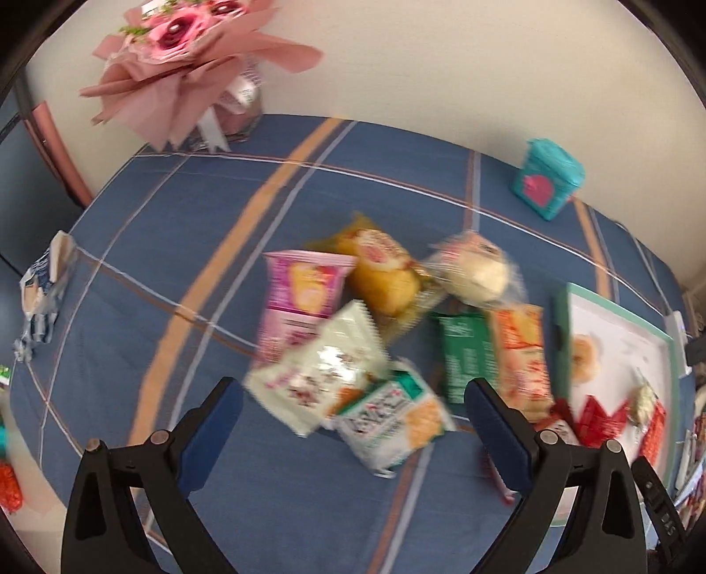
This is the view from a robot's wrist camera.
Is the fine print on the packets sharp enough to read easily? No, the image is a bit soft, so the fine print is hard to read.
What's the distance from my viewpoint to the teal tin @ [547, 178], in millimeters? approx. 243 mm
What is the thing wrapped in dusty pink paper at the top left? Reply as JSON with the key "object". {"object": "bouquet of flowers"}
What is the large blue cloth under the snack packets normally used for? It is used to cover and protect a table.
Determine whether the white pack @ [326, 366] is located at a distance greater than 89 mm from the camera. yep
